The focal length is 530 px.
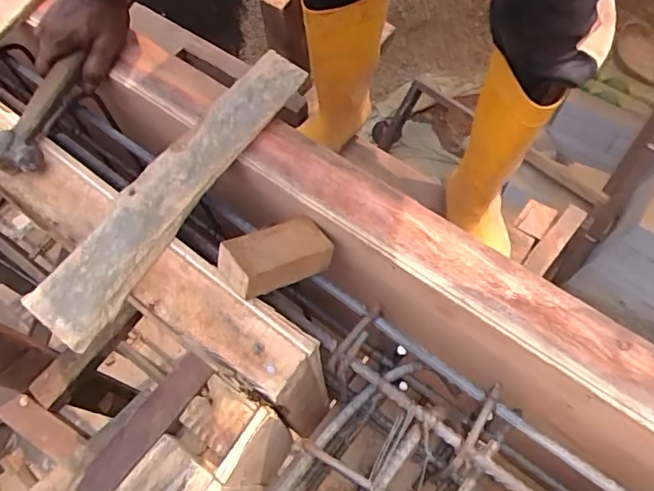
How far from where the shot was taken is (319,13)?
728 millimetres

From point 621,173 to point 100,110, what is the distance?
224.7 centimetres

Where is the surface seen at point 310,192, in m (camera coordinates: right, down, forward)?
(-0.016, -0.053, 0.527)

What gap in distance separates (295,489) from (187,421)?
37.4cm

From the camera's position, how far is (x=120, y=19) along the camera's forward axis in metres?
0.59

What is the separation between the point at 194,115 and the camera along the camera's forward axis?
0.56m

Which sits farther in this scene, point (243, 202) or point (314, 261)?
point (243, 202)

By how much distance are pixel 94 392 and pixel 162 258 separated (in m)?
0.67

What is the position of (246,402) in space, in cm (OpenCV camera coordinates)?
(-6.7, 13.0, 44.3)

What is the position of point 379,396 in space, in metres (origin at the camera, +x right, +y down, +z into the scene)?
(0.047, 0.136, 0.487)

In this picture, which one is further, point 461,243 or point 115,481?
point 461,243

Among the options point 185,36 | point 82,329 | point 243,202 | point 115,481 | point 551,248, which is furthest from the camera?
point 185,36

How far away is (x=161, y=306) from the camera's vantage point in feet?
1.59

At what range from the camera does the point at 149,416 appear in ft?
1.42

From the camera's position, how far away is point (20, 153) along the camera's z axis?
0.52m

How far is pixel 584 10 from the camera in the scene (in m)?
0.56

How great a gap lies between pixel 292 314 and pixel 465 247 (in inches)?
6.93

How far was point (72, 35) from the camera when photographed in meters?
0.57

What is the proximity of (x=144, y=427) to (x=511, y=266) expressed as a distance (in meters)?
0.35

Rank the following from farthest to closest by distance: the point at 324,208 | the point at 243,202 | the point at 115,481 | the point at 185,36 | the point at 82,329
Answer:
the point at 185,36
the point at 243,202
the point at 324,208
the point at 82,329
the point at 115,481

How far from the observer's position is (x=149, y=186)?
1.696ft

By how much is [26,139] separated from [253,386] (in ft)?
1.13

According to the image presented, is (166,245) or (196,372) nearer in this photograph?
(196,372)
